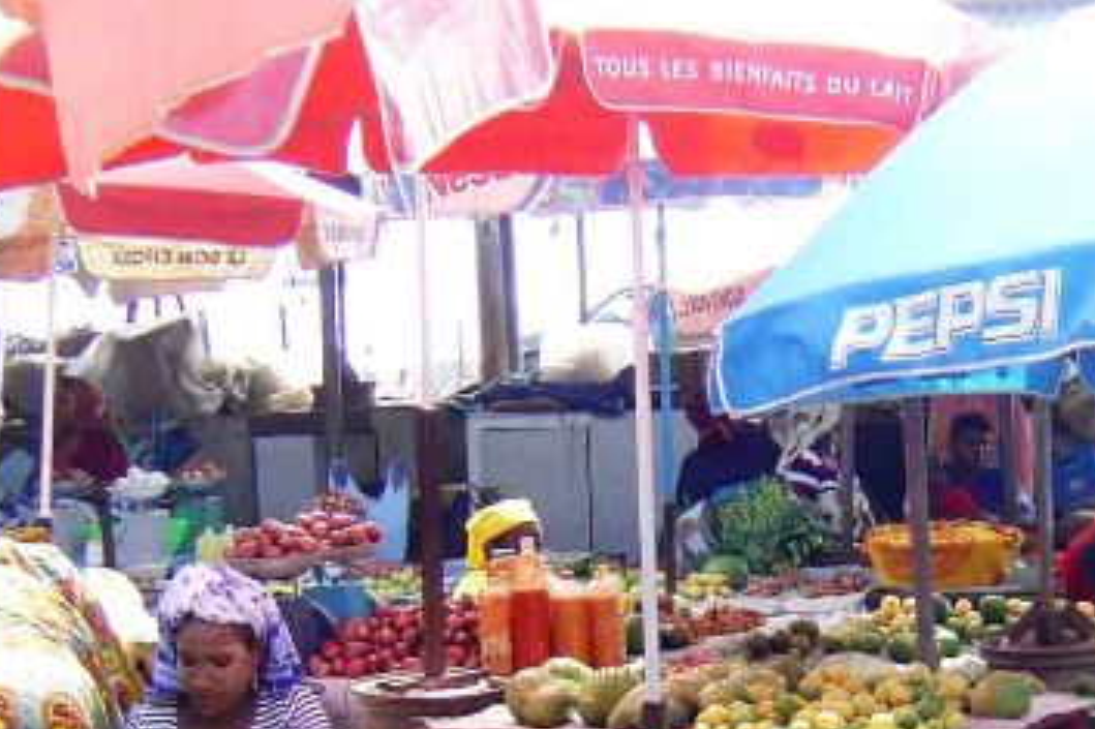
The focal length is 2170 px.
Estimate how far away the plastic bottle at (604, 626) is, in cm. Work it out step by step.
Endpoints: (605, 574), (608, 666)
Real size ≈ 30.3 cm
Apparent size = √((608 - 605)² + (666 - 574)²) = 92 px
Distance = focal length · real size / apparent size = 2170 · 30.3 / 92 = 714.7 cm
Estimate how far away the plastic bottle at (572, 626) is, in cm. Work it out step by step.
Endpoints: (569, 580), (572, 658)
Real size ≈ 25.9 cm
Apparent size = √((572 - 569)² + (658 - 580)²) = 78 px
Distance = focal length · real size / apparent size = 2170 · 25.9 / 78 = 720.6 cm
